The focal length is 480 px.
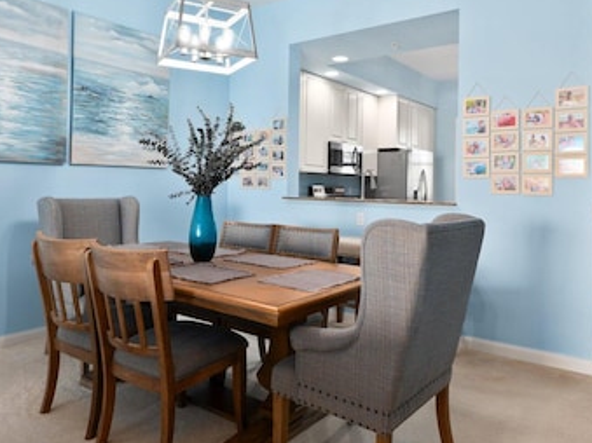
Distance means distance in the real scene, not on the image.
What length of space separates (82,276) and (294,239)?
124 centimetres

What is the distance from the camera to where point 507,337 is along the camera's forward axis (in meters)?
3.29

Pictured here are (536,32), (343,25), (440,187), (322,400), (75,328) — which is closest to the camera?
(322,400)

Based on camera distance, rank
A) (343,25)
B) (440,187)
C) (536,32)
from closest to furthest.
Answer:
1. (536,32)
2. (343,25)
3. (440,187)

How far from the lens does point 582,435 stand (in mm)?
2241

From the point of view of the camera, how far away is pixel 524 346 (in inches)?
127

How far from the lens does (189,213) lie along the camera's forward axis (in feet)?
14.9

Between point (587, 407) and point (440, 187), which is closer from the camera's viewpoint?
point (587, 407)

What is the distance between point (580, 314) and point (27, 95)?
12.7 feet

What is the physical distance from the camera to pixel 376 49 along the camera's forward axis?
174 inches

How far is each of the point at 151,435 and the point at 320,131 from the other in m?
3.80

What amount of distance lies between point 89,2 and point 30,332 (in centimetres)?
245

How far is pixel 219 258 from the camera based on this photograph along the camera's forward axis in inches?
105

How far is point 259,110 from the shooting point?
456cm

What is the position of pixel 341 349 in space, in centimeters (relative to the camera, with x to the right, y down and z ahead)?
(16, 43, 168)

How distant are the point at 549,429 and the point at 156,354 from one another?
180cm

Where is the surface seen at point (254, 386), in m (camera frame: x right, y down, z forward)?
(-0.23, 0.89, 2.75)

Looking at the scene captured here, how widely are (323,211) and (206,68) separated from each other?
187 cm

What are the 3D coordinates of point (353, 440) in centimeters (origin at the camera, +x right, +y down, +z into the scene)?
(25, 94, 218)

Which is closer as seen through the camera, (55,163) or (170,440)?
(170,440)

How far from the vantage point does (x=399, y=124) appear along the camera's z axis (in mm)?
6484

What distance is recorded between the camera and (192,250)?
8.25 feet

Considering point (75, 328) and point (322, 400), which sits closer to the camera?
point (322, 400)
